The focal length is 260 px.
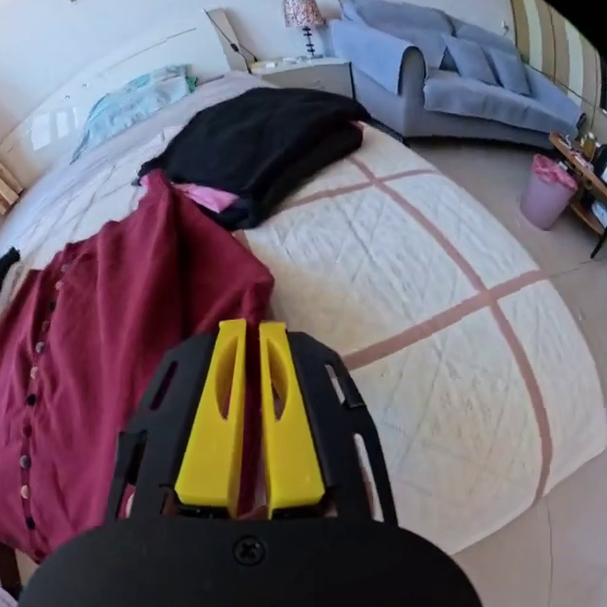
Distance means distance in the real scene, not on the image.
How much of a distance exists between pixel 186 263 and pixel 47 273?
33.1 centimetres

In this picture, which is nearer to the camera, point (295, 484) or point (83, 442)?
point (295, 484)

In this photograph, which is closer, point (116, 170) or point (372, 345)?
point (372, 345)

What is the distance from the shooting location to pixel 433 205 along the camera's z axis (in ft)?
0.91

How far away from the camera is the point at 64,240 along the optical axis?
16.92 inches

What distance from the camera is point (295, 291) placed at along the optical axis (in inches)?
9.03

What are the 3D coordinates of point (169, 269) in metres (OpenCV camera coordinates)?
(-0.130, -0.038, 0.233)

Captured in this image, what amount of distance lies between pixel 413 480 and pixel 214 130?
51.9 centimetres

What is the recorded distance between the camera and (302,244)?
262 mm

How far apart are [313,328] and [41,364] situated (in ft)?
1.11

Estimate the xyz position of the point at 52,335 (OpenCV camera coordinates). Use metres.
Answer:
(-0.326, 0.025, 0.232)

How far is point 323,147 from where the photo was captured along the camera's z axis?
0.32 m

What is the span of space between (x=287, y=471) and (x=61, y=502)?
283mm

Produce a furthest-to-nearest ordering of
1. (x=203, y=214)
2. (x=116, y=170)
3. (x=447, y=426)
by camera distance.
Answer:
(x=116, y=170)
(x=203, y=214)
(x=447, y=426)

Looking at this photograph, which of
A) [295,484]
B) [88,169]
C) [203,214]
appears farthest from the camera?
[88,169]

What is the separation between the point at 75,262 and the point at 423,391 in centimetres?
49.8

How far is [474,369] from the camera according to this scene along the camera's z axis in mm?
168

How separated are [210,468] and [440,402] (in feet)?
0.53

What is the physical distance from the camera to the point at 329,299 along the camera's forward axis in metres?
0.22

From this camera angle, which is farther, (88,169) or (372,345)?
(88,169)

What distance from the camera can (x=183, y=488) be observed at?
0.156 ft

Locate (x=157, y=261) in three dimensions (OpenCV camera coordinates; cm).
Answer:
(-14.2, -4.8, 23.0)

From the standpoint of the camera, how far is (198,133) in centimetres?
39.5
